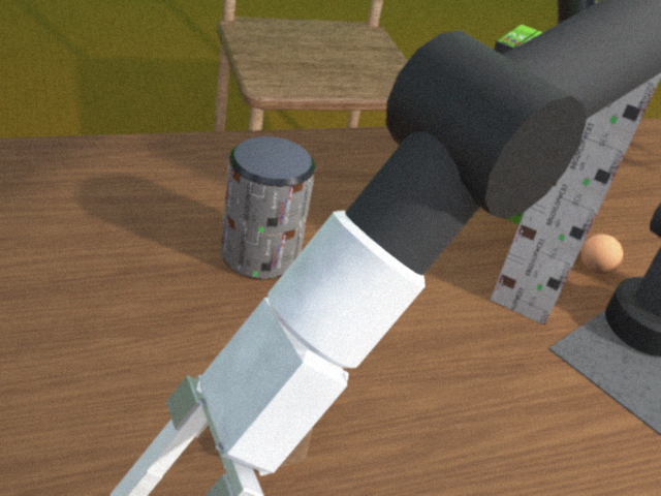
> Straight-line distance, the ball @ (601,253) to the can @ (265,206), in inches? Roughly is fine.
14 inches
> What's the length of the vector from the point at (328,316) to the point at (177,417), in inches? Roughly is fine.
4 inches
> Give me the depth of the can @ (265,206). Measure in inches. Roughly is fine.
25 inches
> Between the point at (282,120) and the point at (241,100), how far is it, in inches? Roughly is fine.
7 inches
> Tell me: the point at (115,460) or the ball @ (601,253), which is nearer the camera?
the point at (115,460)
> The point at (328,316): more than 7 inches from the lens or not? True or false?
true
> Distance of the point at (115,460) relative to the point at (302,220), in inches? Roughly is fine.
10 inches
